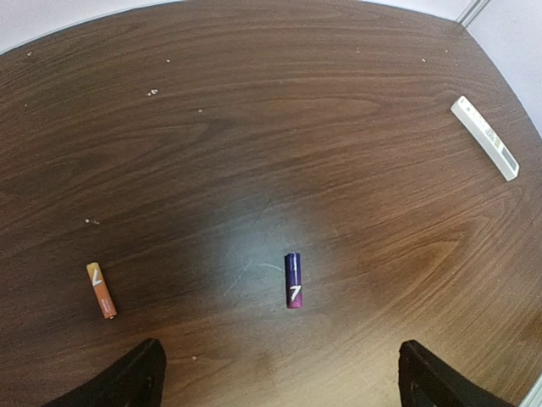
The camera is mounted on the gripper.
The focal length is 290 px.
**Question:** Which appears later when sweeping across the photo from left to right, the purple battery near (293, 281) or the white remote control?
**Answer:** the white remote control

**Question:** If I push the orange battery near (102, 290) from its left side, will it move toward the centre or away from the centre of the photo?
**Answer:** toward the centre

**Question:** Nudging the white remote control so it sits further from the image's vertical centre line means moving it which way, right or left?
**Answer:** right

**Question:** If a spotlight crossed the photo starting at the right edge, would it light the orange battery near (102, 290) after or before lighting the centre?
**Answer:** after

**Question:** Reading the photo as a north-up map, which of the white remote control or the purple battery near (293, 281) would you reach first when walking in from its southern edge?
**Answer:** the purple battery

